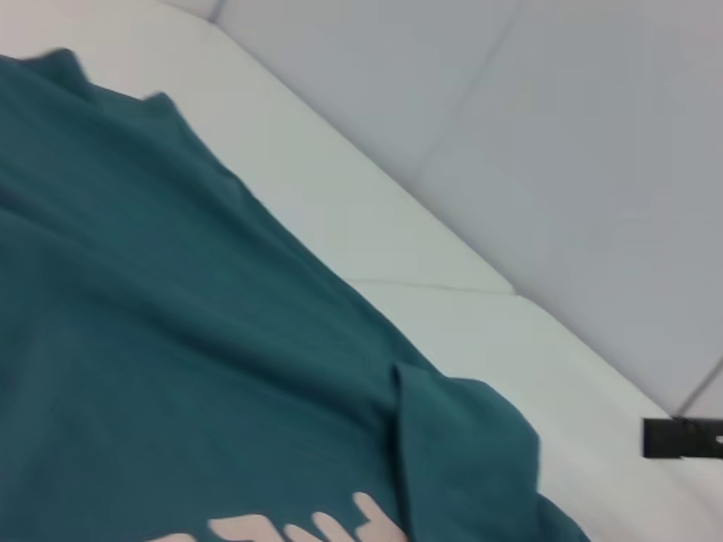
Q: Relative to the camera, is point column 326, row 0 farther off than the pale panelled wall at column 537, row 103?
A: yes
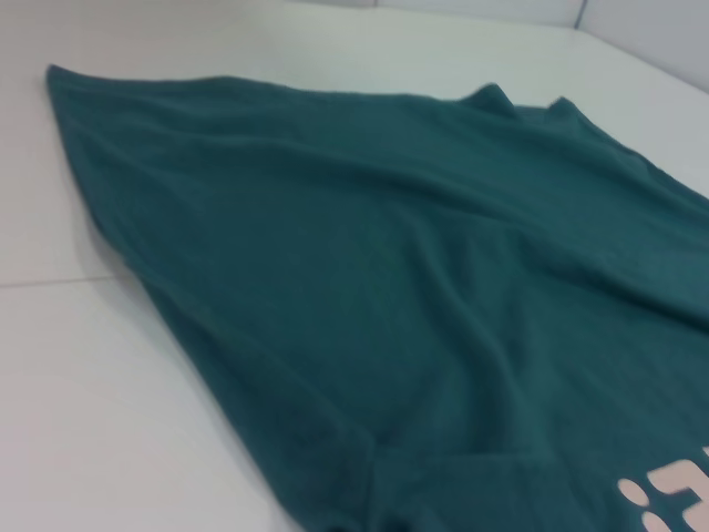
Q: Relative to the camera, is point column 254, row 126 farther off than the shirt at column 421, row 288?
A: yes
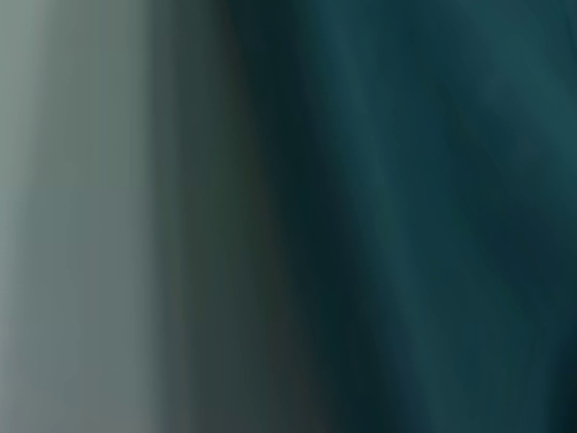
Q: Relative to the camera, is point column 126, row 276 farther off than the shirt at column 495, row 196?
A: no
